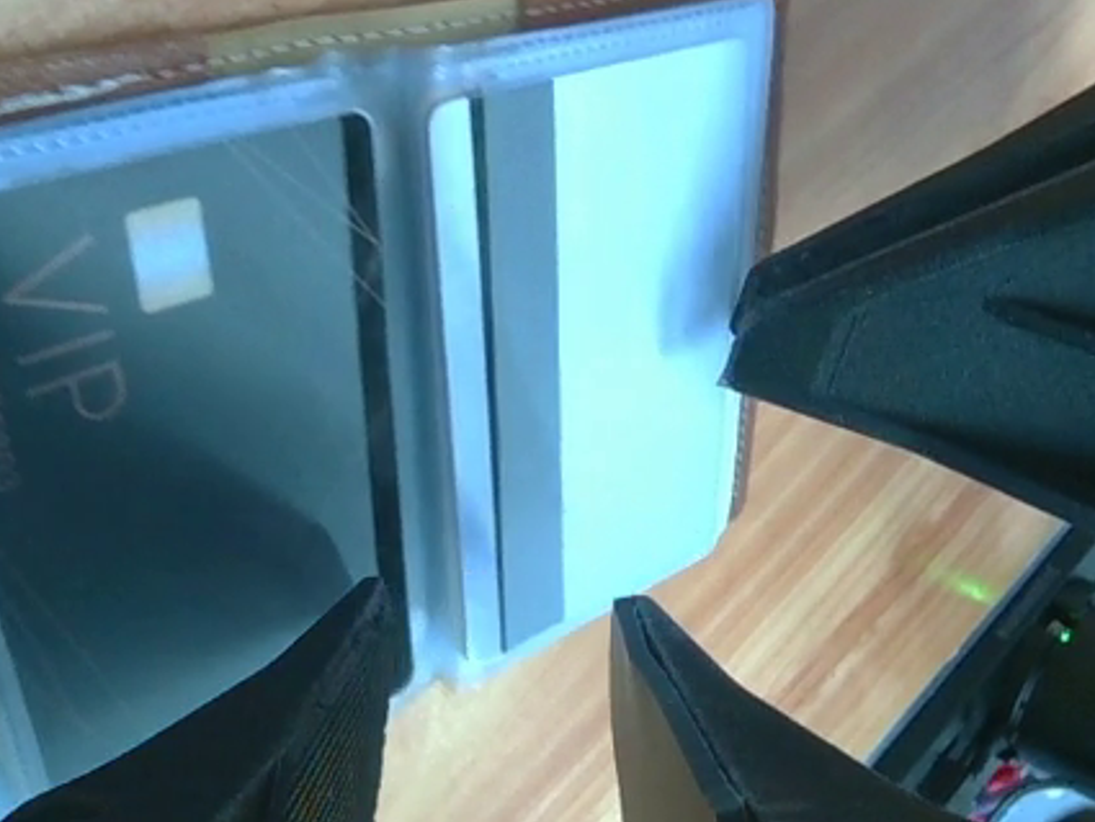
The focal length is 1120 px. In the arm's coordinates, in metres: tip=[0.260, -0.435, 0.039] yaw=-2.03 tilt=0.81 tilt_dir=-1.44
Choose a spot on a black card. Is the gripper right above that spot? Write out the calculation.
Black card: at (142, 297)
Spot straight below the gripper: (438, 559)
Gap right in the picture ≈ -0.039 m
Gap up in the picture ≈ 0.047 m
Picture right, in the arm's axes = (cos(yaw), sin(yaw)) = (cos(-2.03), sin(-2.03)) = (-0.443, -0.896)
Picture up, in the arm's axes = (-sin(yaw), cos(yaw)) = (0.896, -0.443)
Move = gap right * picture right + gap up * picture up = -0.039 * (-0.443, -0.896) + 0.047 * (0.896, -0.443) = (0.059, 0.014) m
Target = tip + move = (0.260, -0.435) + (0.059, 0.014) = (0.319, -0.421) m
Distance to move = sqrt(0.059^2 + 0.014^2) = 0.061 m
Lined up (within 0.02 m)? 0.061 >= 0.02, so no
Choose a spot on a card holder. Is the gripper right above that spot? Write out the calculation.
Card holder: at (202, 341)
Spot straight below the gripper: (438, 559)
Gap right in the picture ≈ -0.033 m
Gap up in the picture ≈ 0.040 m
Picture right, in the arm's axes = (cos(yaw), sin(yaw)) = (cos(-2.03), sin(-2.03)) = (-0.443, -0.896)
Picture up, in the arm's axes = (-sin(yaw), cos(yaw)) = (0.896, -0.443)
Move = gap right * picture right + gap up * picture up = -0.033 * (-0.443, -0.896) + 0.040 * (0.896, -0.443) = (0.050, 0.012) m
Target = tip + move = (0.260, -0.435) + (0.050, 0.012) = (0.310, -0.423) m
Distance to move = sqrt(0.050^2 + 0.012^2) = 0.051 m
Lined up (within 0.02 m)? 0.051 >= 0.02, so no
